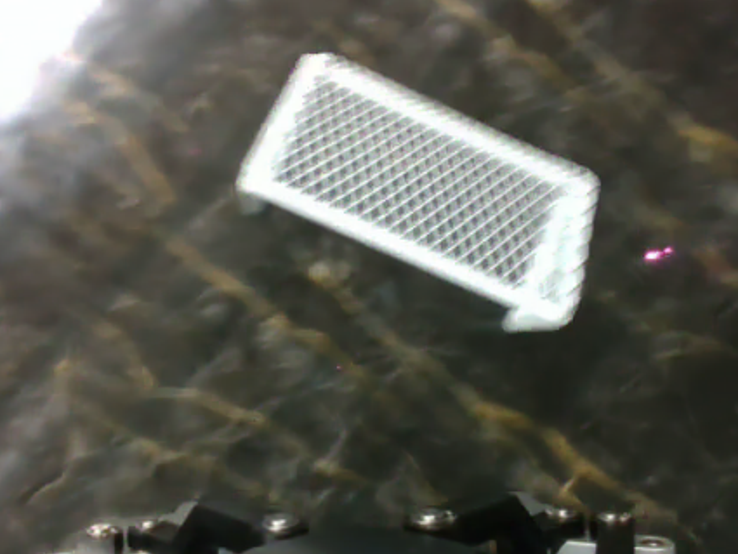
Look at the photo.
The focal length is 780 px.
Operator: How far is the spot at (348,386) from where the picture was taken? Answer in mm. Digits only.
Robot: 298
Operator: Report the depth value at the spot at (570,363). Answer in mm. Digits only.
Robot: 309
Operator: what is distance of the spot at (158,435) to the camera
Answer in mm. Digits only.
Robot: 288
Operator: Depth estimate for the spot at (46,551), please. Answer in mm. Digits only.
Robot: 280
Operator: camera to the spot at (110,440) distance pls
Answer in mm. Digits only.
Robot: 286
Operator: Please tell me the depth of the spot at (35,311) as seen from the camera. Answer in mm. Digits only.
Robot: 287
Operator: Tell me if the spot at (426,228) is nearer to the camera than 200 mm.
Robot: nope
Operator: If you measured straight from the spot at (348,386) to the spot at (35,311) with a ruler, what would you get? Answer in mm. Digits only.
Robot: 118
